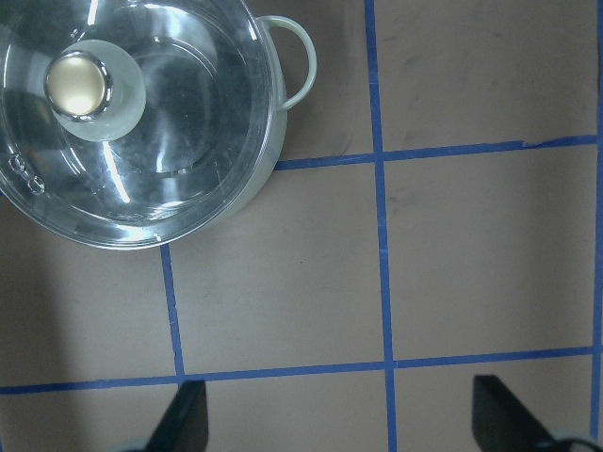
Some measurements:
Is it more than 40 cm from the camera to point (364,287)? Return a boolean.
True

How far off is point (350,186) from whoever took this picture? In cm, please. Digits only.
47.3

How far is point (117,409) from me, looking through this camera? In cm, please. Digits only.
51.7

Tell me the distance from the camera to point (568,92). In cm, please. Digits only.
45.3

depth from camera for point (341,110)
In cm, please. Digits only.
46.0

